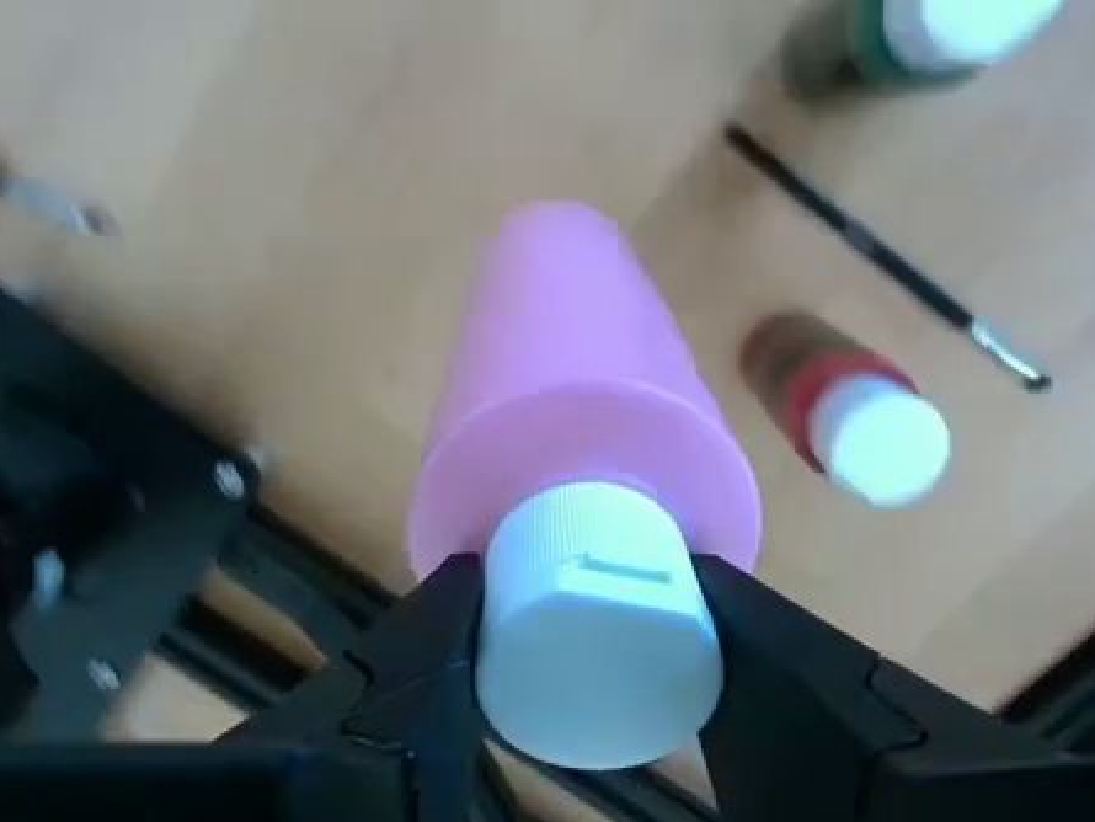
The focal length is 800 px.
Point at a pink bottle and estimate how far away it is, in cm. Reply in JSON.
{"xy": [584, 481], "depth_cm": 10.4}
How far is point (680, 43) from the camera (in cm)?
24.8
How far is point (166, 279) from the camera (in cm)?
28.7
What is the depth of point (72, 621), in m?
0.308
